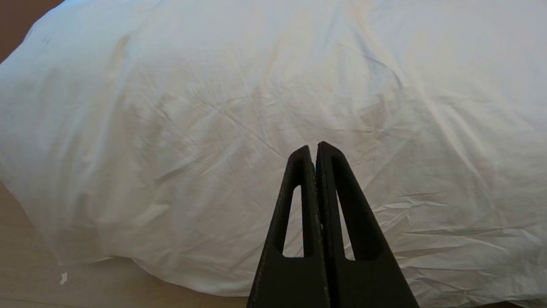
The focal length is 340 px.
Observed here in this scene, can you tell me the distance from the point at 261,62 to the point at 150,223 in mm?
293

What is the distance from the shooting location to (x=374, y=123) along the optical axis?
40.3cm

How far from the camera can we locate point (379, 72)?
1.340 feet

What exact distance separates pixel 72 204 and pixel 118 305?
37.4 centimetres

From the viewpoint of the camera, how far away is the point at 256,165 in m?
0.43

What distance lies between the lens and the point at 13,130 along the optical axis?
1.641 feet

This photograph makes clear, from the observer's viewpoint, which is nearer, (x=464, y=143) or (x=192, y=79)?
(x=464, y=143)

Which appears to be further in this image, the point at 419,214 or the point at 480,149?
the point at 419,214

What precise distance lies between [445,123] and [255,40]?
0.844 feet

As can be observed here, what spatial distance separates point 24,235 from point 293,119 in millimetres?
891

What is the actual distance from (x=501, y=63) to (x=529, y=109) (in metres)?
0.07

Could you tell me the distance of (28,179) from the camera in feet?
1.74

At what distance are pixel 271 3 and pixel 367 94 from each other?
0.20 meters

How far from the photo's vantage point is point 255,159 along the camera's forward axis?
43.4cm

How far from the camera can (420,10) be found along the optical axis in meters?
0.48

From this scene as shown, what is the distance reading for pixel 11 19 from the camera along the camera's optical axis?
4.081 feet

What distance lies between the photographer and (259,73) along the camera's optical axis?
1.406 ft

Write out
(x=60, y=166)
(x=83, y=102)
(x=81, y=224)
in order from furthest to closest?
(x=81, y=224) → (x=60, y=166) → (x=83, y=102)

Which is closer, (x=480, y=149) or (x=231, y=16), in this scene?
(x=480, y=149)

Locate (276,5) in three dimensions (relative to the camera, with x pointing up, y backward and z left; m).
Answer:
(0.210, -0.487, -0.005)

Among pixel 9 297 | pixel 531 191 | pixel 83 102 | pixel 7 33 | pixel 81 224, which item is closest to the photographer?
pixel 531 191

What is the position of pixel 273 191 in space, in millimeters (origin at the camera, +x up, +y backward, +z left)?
(-49, -437, -1)

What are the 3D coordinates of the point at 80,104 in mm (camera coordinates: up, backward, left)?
(66, -463, 258)
